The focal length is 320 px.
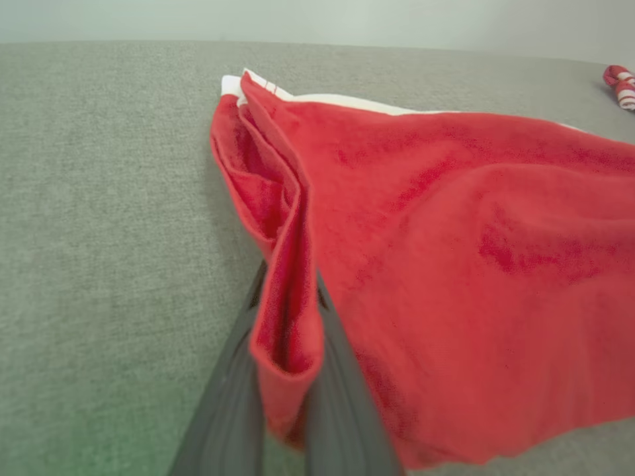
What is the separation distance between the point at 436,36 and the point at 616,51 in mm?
427

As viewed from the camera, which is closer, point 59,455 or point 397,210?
point 59,455

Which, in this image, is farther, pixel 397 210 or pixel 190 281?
pixel 397 210

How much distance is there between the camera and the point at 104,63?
0.569 feet

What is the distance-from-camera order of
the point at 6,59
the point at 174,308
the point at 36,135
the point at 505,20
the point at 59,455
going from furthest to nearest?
1. the point at 505,20
2. the point at 6,59
3. the point at 36,135
4. the point at 174,308
5. the point at 59,455

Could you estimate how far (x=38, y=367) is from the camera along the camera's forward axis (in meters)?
0.078

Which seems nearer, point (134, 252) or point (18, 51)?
point (134, 252)

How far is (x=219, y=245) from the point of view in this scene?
4.65 inches

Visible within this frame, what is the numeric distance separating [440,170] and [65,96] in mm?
194

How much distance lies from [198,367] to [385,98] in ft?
0.703

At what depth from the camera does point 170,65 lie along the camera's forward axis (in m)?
0.188

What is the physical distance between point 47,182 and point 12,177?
0.045 feet

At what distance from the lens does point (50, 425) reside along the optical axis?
73 mm

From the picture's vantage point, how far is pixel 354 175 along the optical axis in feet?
0.508

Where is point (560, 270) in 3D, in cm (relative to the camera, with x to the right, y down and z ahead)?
(10.6, 1.4, 14.7)

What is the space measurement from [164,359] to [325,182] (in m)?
0.098

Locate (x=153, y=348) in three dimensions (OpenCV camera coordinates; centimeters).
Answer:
(-5.1, 3.4, 9.1)

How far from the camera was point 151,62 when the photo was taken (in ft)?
0.608

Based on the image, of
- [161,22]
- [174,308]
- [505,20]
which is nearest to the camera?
[174,308]

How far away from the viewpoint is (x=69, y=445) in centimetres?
7.2

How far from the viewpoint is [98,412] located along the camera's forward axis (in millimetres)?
78

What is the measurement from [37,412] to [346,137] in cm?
16.0

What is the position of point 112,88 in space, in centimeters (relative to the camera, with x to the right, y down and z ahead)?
(-10.9, -8.1, 15.9)
